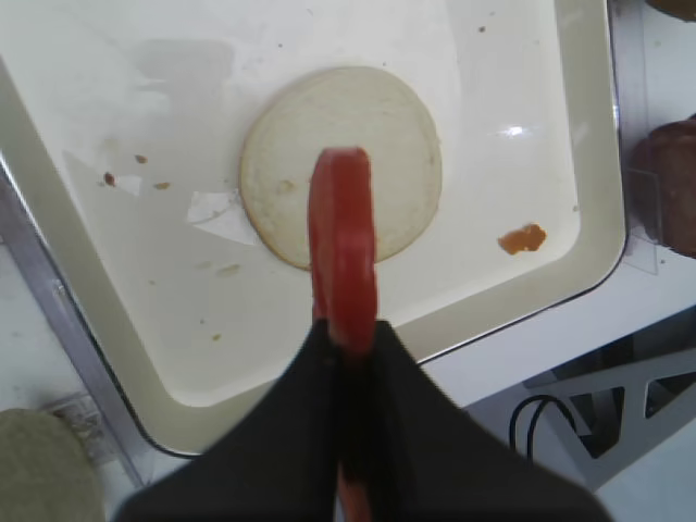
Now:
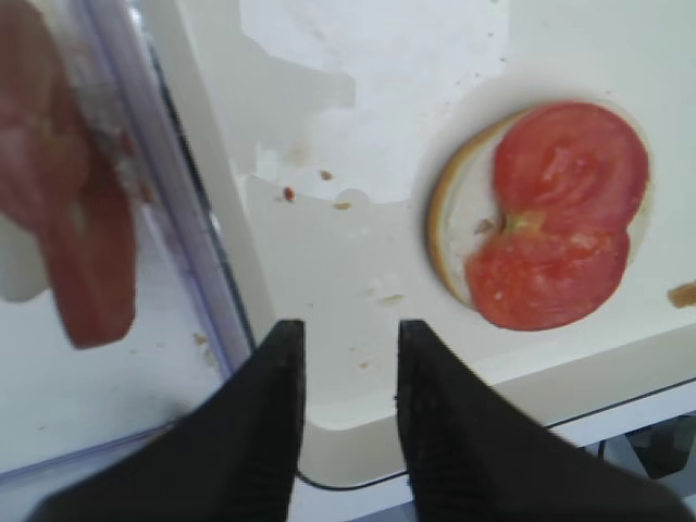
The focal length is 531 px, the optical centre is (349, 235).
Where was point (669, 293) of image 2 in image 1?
[499, 240]
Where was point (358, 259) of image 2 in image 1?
[189, 234]
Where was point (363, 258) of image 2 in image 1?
[194, 232]
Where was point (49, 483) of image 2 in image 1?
out of view
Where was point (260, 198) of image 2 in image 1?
[82, 184]
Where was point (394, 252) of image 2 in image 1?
[221, 225]
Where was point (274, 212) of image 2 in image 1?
[99, 195]
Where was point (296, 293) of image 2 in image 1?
[136, 270]
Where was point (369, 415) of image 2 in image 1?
[237, 389]
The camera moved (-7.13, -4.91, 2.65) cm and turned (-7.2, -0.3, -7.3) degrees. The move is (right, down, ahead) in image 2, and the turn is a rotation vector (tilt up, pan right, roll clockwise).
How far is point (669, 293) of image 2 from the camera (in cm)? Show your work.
In image 1: (499, 240)
Lens distortion: small
With the camera's turn undone = (499, 240) rotated by (7.2, 0.3, 7.3) degrees = (505, 193)
Disparity in x = 505 − 669 = -164 px
Pixels from centre = 505 − 349 = 156 px
Depth = (focal length × move right − pixels from centre × move ahead) ÷ disparity = (531 × (-7.13) − 156 × 2.65) ÷ (-164) = (-3786.03 − 413.4) ÷ (-164) = -4199.43 ÷ (-164) = 25.6 cm
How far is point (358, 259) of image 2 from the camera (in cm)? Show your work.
In image 1: (189, 234)
Lens distortion: small
With the camera's turn undone = (189, 234) rotated by (7.2, 0.3, 7.3) degrees = (196, 147)
Disparity in x = 196 − 358 = -162 px
Pixels from centre = 196 − 349 = -153 px
Depth = (focal length × move right − pixels from centre × move ahead) ÷ disparity = (531 × (-7.13) − (-153) × 2.65) ÷ (-162) = (-3786.03 − (-405.45)) ÷ (-162) = -3380.58 ÷ (-162) = 20.9 cm
